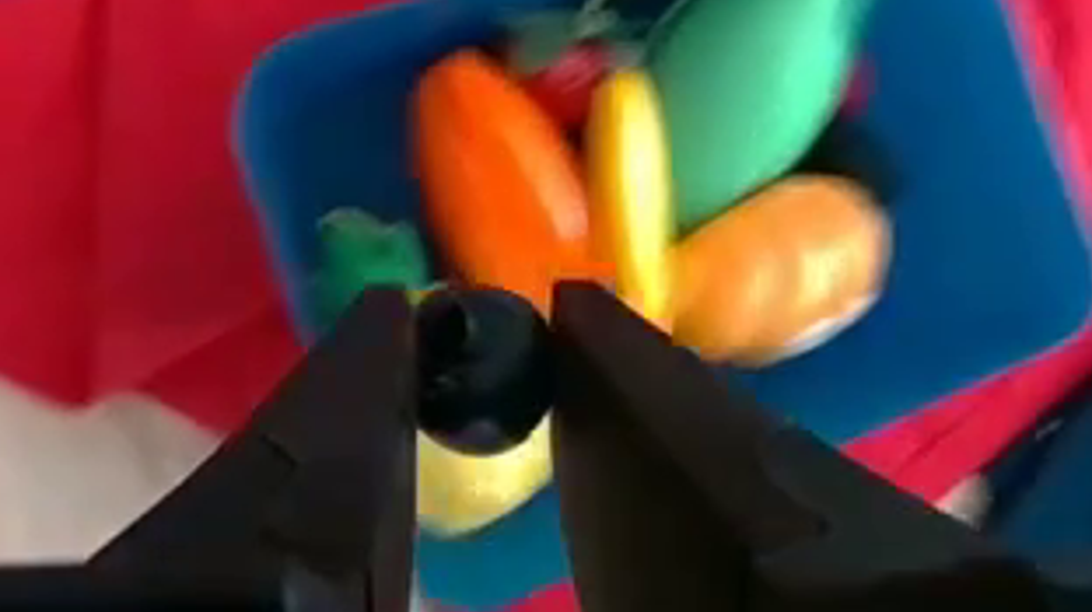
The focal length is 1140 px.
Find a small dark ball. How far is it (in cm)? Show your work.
Location: (484, 333)
Endpoints: (483, 288), (483, 452)
Size in the image = 452 - 288 = 164 px
Actual size ≈ 1.5 cm
Depth = focal length · actual size / size in the image = 1140 · 1.5 / 164 = 10.4 cm
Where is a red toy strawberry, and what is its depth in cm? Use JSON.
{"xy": [568, 47], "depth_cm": 28.2}
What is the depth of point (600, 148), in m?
0.271
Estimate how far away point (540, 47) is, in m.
0.283
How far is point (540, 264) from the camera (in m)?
0.268
